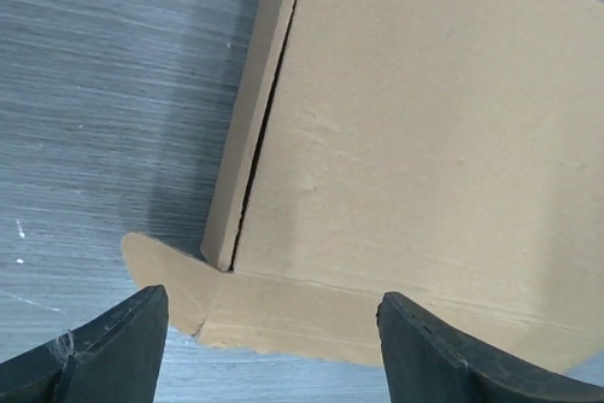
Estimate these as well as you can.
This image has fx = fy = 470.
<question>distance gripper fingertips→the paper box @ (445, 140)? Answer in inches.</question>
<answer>Distance is 5.6 in.</answer>
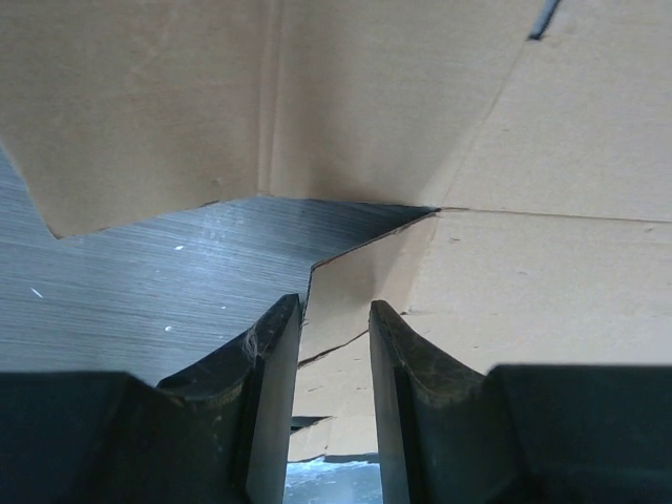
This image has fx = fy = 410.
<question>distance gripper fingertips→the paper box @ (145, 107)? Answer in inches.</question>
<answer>Distance is 3.3 in.</answer>
